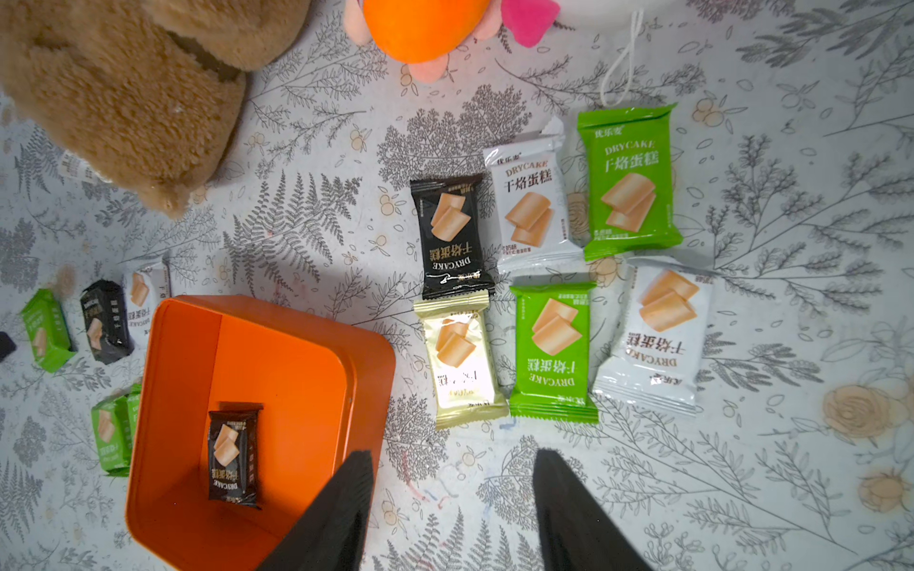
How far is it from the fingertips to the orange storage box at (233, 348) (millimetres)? 288 mm.
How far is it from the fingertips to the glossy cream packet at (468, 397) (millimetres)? 125 mm.
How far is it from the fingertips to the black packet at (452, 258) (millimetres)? 143 mm.
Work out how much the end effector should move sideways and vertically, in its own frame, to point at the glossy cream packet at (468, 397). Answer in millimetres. Right: 9 mm; down: 73 mm.
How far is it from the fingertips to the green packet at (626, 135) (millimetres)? 194 mm.
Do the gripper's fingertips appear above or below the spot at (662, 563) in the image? Above.
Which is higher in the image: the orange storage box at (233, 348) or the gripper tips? The orange storage box at (233, 348).
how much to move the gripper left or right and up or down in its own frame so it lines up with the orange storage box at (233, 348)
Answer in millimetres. Left: 206 mm; down: 94 mm.
